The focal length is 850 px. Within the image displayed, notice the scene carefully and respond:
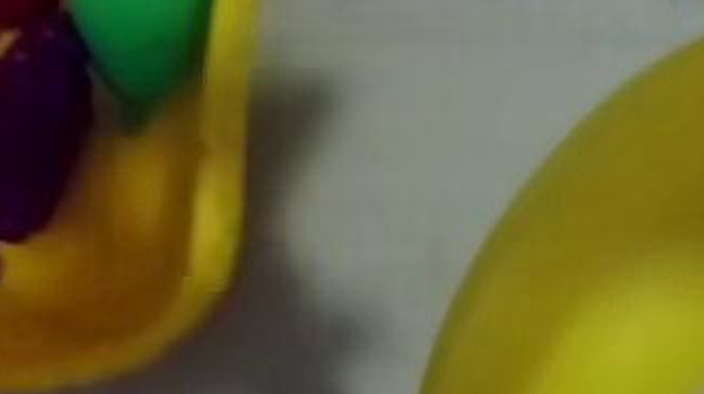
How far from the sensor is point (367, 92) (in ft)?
1.30

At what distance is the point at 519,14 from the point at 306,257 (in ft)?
0.50

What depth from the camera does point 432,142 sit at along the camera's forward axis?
0.39 meters

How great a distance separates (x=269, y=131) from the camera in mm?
402

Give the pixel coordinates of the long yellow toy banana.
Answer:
(635,290)

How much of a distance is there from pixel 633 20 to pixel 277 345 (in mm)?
228

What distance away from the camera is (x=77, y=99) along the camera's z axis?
13.70 inches

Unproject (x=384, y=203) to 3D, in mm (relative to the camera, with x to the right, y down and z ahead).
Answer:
(15, 3, 391)

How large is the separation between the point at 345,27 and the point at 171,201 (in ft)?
0.39

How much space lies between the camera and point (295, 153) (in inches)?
15.71

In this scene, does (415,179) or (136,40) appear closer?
(136,40)

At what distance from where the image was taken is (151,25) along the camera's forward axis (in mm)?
337

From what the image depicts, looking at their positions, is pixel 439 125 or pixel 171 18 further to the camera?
pixel 439 125

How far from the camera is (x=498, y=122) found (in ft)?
1.26

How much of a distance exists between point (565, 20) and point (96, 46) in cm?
21.3

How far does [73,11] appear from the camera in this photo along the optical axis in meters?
0.34

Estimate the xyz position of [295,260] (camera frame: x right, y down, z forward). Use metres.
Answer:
(-0.027, 0.029, 0.396)
